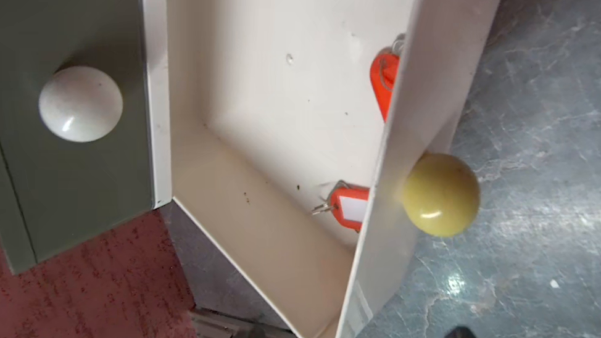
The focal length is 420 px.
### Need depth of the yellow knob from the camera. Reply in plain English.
From the viewpoint of this photo, the yellow knob is 148 millimeters away.

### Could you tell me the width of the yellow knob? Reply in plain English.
The width of the yellow knob is 27 millimeters.

